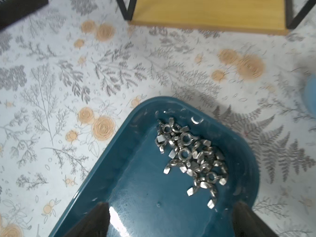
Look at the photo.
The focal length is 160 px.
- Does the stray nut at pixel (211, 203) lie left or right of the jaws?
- I'm going with right.
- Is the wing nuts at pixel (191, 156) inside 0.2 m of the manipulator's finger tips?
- Yes
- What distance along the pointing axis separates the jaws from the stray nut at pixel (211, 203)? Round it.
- About 0.08 m along the axis.
